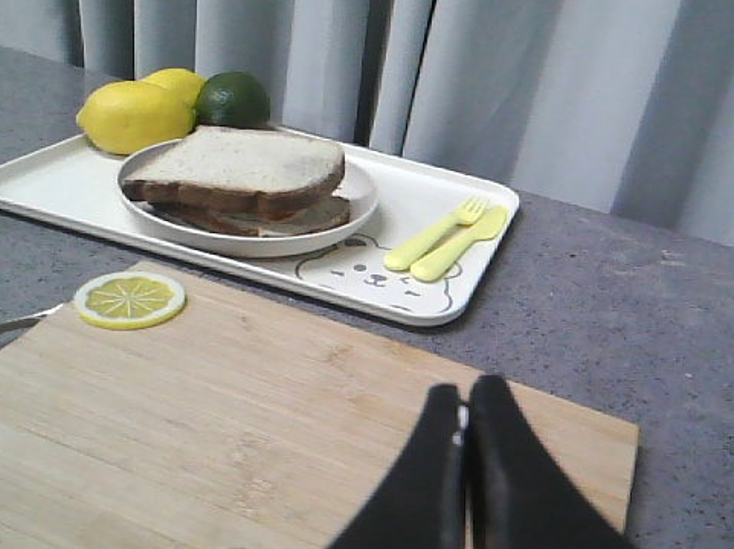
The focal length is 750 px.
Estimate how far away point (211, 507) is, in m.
0.320
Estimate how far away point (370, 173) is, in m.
0.712
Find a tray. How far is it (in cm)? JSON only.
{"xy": [63, 183], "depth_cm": 58.5}
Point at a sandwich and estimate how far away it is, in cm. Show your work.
Position in the image: (229, 180)
Edges: (131, 173), (334, 189)
Apparent size = sqrt((334 - 131)^2 + (189 - 173)^2) = 204 px
True size: about 14.5 cm
Distance = focal length * true size / apparent size = 750 * 14.5 / 204 = 53.3 cm
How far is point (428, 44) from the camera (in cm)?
73.5
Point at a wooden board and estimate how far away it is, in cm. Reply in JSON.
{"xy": [168, 468], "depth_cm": 33.5}
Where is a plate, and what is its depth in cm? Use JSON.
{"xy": [359, 188], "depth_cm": 65.0}
